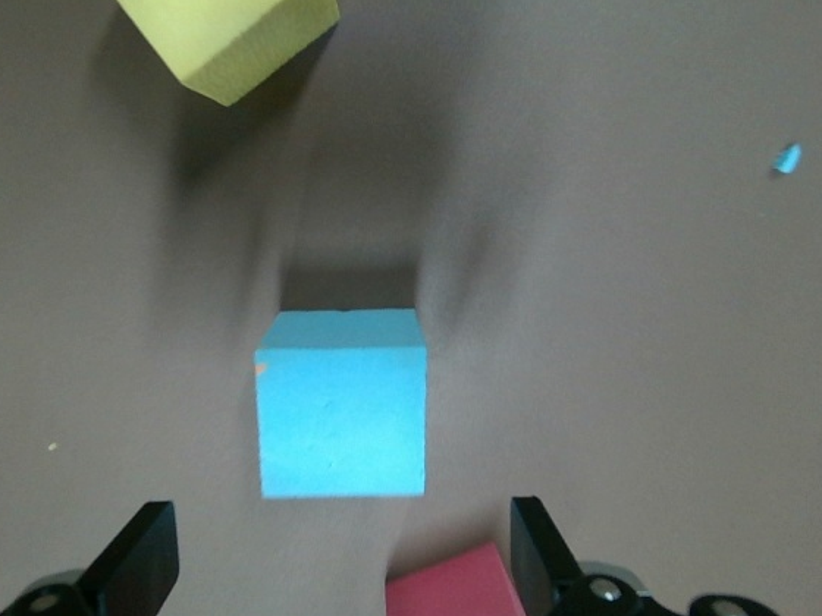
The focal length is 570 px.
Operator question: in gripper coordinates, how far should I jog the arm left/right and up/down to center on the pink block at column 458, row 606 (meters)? 0.046 meters right, then 0.085 meters down
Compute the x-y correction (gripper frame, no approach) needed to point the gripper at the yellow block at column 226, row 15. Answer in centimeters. 3.7 centimeters left, then 14.7 centimeters up
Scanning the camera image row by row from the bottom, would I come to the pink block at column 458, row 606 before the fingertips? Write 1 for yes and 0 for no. 1
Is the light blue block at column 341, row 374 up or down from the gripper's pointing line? up
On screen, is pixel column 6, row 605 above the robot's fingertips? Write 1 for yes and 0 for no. 0
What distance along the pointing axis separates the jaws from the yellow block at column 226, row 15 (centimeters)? approx. 2.8 centimeters
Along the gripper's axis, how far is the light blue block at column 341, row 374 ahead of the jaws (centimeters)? approx. 4.2 centimeters
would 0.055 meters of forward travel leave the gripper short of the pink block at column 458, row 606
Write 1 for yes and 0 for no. 1
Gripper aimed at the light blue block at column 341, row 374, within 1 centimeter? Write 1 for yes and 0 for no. 0
